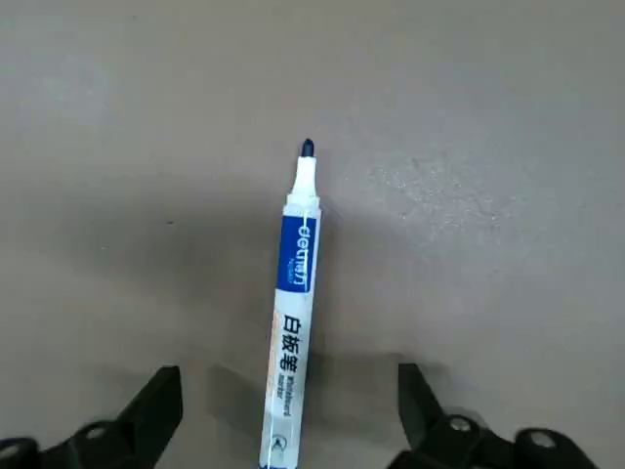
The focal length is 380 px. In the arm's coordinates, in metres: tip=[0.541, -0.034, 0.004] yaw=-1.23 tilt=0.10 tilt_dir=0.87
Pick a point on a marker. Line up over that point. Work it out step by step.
Marker: at (293, 304)
Spot straight below the gripper: (293, 368)
Error right in the picture ≈ 0.002 m
Error up in the picture ≈ 0.029 m
Picture right, in the arm's axes = (cos(yaw), sin(yaw)) = (cos(-1.23), sin(-1.23)) = (0.334, -0.942)
Picture up, in the arm's axes = (-sin(yaw), cos(yaw)) = (0.942, 0.334)
Move = error right × picture right + error up × picture up = 0.002 × (0.334, -0.942) + 0.029 × (0.942, 0.334) = (0.028, 0.008) m
Goal = tip + move = (0.541, -0.034) + (0.028, 0.008) = (0.569, -0.026) m
Length of the move = √(0.028² + 0.008²) = 0.029 m
Already lined up (within 0.02 m)? 0.029 ≥ 0.02, so no
